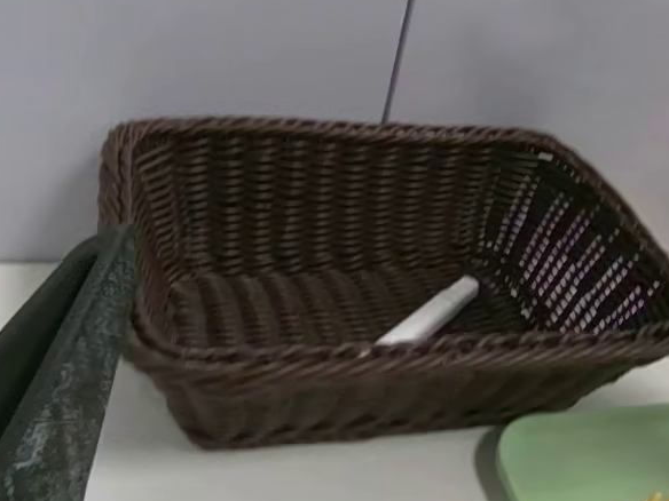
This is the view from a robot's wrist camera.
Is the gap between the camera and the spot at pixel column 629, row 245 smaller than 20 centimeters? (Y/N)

N

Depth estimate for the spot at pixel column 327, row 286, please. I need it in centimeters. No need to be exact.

around 48 centimeters

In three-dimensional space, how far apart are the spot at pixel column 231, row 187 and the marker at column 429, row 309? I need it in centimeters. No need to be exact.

around 14 centimeters

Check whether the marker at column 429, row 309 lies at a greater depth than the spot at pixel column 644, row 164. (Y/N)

N

